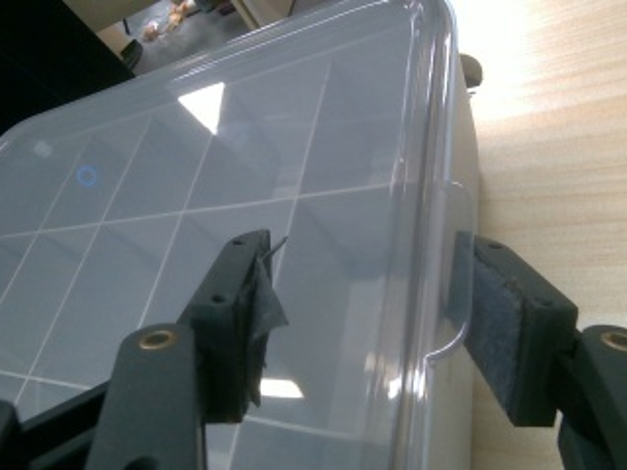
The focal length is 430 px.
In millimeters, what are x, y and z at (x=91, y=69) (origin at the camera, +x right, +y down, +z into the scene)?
(-561, -419, 1082)

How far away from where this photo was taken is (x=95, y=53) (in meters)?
1.076

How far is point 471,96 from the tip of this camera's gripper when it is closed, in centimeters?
15.5

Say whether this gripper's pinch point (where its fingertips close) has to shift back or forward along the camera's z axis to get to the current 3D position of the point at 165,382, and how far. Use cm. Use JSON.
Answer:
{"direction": "back", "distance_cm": 5.3}

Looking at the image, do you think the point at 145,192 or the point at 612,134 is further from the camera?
the point at 145,192

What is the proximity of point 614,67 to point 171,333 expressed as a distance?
223 millimetres

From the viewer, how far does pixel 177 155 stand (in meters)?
0.231

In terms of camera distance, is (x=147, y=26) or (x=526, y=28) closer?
(x=526, y=28)

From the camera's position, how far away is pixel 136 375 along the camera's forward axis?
0.061 meters

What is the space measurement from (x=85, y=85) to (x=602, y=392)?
1263mm

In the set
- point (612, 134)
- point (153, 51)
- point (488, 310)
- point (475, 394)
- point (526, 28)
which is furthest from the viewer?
point (153, 51)

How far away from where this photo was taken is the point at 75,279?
0.730 feet

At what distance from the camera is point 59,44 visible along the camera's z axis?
3.362ft

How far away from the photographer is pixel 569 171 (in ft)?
0.586

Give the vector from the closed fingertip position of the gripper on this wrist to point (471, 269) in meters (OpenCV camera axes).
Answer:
(0.023, 0.001, -0.019)

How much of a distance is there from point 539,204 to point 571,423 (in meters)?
0.131

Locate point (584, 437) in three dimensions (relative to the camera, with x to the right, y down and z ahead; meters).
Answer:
(0.042, 0.031, 0.065)

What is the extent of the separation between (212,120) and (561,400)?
206 millimetres

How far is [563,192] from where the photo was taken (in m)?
0.176

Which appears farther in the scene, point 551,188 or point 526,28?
point 526,28

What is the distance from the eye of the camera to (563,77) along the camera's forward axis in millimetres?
202

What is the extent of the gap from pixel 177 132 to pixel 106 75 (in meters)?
1.046

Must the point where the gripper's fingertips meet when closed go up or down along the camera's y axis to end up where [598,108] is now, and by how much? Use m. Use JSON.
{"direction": "up", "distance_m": 0.063}

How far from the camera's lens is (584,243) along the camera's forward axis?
0.532 feet

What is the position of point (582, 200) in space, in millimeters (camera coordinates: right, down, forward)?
(110, -14, 170)

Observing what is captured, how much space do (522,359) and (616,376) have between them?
0.052 feet

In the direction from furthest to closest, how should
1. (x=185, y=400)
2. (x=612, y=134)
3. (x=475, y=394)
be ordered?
(x=612, y=134) > (x=475, y=394) > (x=185, y=400)
